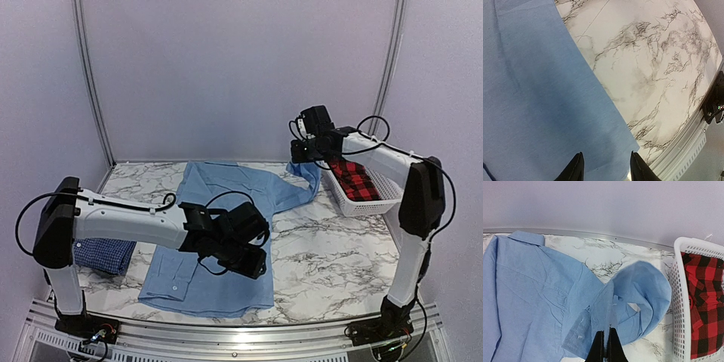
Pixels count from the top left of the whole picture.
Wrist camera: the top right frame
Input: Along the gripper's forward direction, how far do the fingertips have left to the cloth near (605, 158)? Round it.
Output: 0.05 m.
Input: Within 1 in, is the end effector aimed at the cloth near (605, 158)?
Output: No.
